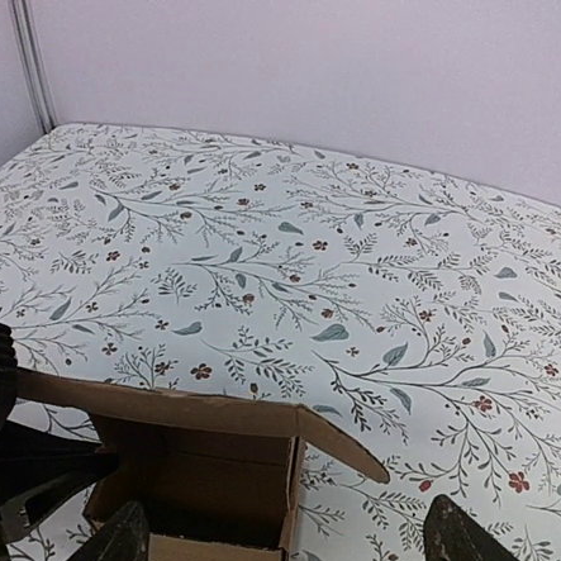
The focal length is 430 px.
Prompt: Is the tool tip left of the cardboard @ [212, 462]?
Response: no

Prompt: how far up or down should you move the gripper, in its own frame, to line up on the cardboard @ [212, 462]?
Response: 148 millimetres down.

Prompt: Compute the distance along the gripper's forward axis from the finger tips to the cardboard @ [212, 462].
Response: 162 millimetres forward.

